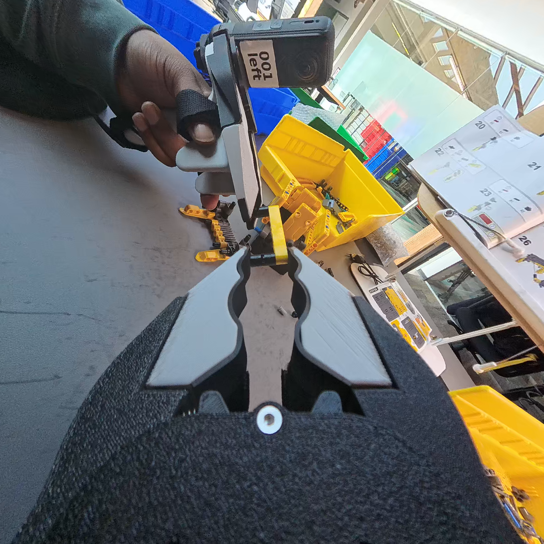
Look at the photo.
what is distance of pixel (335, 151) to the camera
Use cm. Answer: 53 cm
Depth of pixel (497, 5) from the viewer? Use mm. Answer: 3102 mm
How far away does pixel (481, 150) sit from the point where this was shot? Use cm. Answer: 33 cm
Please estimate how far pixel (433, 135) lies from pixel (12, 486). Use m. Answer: 5.18 m
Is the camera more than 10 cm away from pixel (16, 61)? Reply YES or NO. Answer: YES
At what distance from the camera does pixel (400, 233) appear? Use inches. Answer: 165 in
